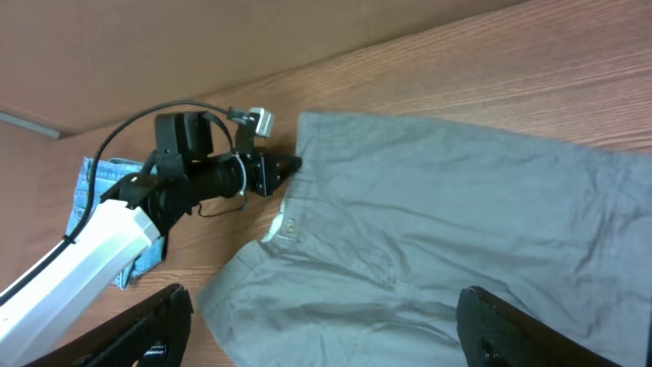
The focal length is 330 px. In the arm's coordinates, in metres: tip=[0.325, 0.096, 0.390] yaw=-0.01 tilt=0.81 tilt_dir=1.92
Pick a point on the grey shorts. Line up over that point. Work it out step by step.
Grey shorts: pixel (438, 207)
Spot straight below the gripper: (426, 293)
Offset right in the picture ~ 0.028 m
Offset up in the picture ~ 0.119 m
Picture right, in the arm's axes = (cos(yaw), sin(yaw)) = (cos(-0.01), sin(-0.01)) = (1.000, -0.010)
Picture up, in the arm's axes = (-sin(yaw), cos(yaw)) = (0.010, 1.000)
Move = offset right * picture right + offset up * picture up = 0.028 * (1.000, -0.010) + 0.119 * (0.010, 1.000) = (0.029, 0.119) m
Goal = tip + move = (0.325, 0.096) + (0.029, 0.119) = (0.354, 0.215) m
Length of the move = sqrt(0.029**2 + 0.119**2) = 0.122 m
Lined up already (within 0.02 m)? 0.122 >= 0.02, so no
